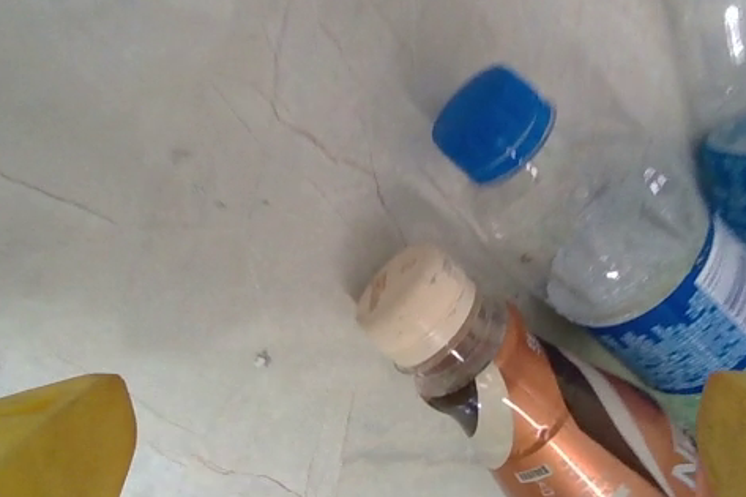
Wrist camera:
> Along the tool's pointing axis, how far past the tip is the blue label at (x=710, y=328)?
6.9 centimeters
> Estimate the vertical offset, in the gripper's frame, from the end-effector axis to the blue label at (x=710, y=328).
down: 4.4 centimeters
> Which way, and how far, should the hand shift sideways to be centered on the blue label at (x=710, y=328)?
right: 8.5 centimeters
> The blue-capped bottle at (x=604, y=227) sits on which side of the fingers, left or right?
right
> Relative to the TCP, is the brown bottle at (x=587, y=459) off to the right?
yes
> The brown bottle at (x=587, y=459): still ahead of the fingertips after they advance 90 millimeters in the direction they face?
no
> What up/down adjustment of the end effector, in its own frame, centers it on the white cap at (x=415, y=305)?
down: 2.8 centimeters
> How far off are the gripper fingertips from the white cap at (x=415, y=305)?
6.6 centimeters
